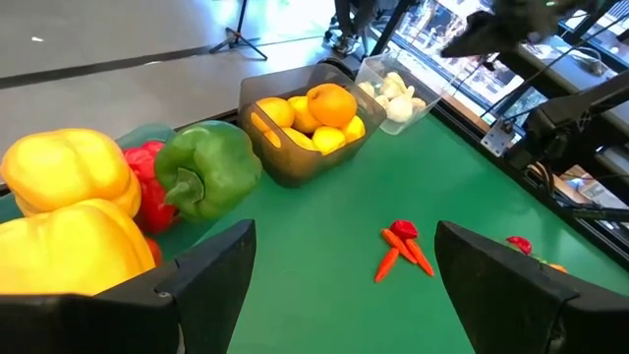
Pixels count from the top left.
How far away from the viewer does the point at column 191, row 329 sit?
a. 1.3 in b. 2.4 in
b.

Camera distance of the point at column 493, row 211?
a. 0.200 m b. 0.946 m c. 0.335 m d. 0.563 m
d.

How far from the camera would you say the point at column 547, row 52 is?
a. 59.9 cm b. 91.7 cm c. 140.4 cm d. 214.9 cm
b.

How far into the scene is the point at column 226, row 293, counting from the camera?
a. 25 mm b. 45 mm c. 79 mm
c.

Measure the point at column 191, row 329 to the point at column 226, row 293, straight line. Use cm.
1.8 cm.

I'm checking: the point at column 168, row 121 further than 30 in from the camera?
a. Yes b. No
a.

